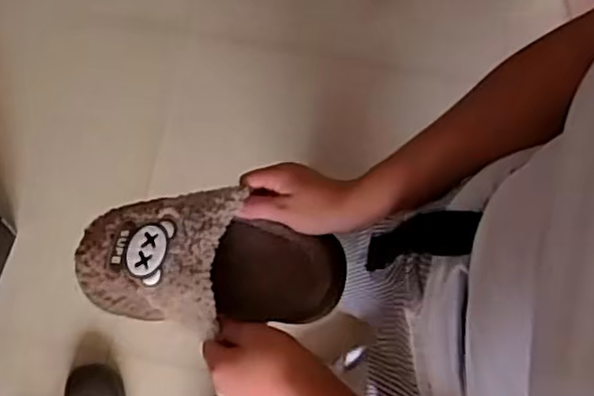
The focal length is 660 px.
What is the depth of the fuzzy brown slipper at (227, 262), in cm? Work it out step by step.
Edge pixels: (76, 282), (342, 245)
True size across the view ≈ 25.0 cm
Size in the image = √((342 − 76)² + (282 − 245)²) = 269 px
Distance = focal length × true size ÷ size in the image = 660 × 25.0 ÷ 269 = 61.3 cm
